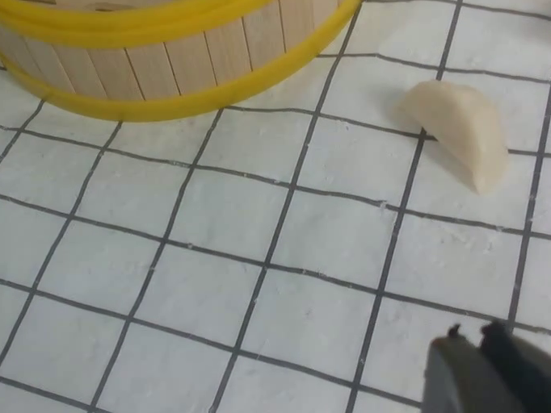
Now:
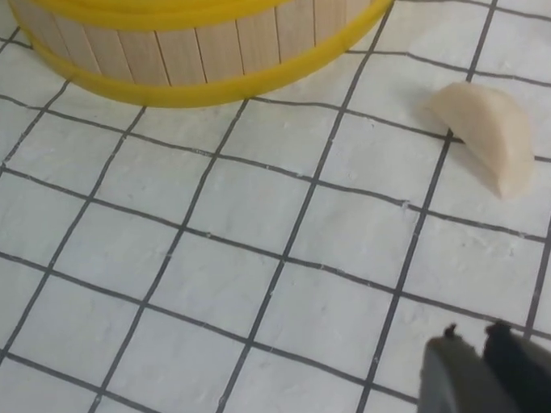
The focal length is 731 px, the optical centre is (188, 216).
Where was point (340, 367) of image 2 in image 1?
[327, 370]
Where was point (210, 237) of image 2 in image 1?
[192, 248]
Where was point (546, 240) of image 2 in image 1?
[524, 232]
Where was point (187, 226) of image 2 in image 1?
[169, 238]
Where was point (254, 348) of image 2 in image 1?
[240, 357]
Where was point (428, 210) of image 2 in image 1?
[406, 209]
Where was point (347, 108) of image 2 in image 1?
[321, 112]
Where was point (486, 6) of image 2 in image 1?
[453, 3]
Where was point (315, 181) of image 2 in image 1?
[293, 186]
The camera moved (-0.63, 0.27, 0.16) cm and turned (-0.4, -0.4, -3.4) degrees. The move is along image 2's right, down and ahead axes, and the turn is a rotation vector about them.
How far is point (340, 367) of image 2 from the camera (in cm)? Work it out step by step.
Match in image 1: (327, 370)
Lens distortion: small
Without the rotation = (327, 370) rotated by (0.4, 0.4, 3.4) degrees = (323, 373)
Parallax in x = 323 - 340 = -17 px
Pixels from centre = 323 - 188 = 135 px
Depth = (focal length * move right - pixels from centre * move ahead) / parallax = (731 * (-0.63) - 135 * 0.16) / (-17) = (-460.53 - 21.6) / (-17) = -482.13 / (-17) = 28.4 cm
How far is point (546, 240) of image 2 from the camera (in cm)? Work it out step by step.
Match in image 1: (524, 232)
Lens distortion: small
Without the rotation = (524, 232) rotated by (0.4, 0.4, 3.4) degrees = (529, 247)
Parallax in x = 529 - 546 = -17 px
Pixels from centre = 529 - 188 = 341 px
Depth = (focal length * move right - pixels from centre * move ahead) / parallax = (731 * (-0.63) - 341 * 0.16) / (-17) = (-460.53 - 54.56) / (-17) = -515.09 / (-17) = 30.3 cm
